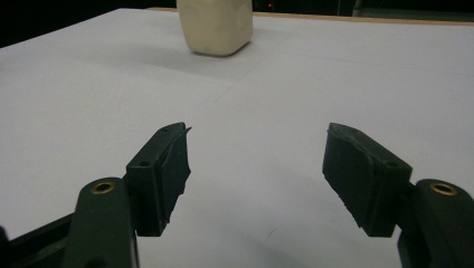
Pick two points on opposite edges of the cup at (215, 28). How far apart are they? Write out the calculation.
True span ≈ 9.3 cm
Opposite edges: (182, 28), (252, 28)
Apparent span = 252 − 182 = 70 px
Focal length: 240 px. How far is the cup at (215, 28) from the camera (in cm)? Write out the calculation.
Depth = focal length × true span / apparent span = 240 × 9.3 / 70 = 31.9 cm
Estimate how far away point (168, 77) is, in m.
0.299
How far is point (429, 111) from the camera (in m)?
0.200
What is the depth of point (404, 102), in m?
0.213
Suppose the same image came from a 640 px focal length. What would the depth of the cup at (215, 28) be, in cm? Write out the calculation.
Depth = focal length × true span / apparent span = 640 × 9.3 / 70 = 85.0 cm
